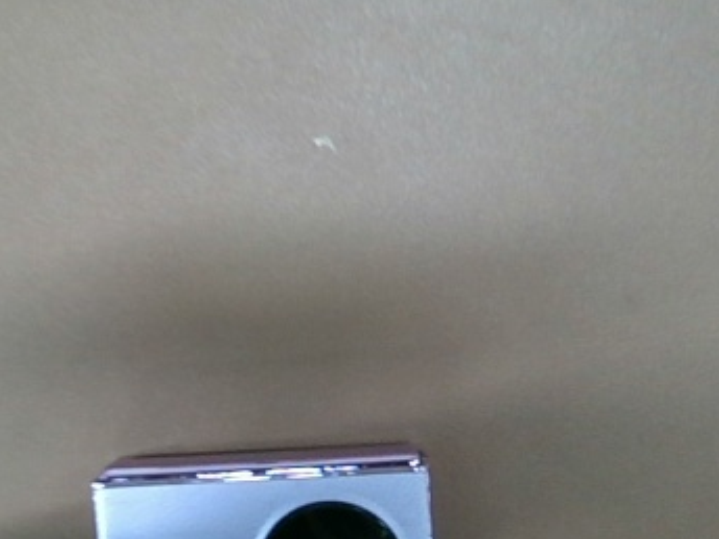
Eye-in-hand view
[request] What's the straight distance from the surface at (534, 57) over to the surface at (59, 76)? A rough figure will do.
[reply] About 103 mm
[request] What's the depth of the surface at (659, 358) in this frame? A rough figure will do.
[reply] About 185 mm
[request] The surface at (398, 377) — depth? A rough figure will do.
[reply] About 184 mm
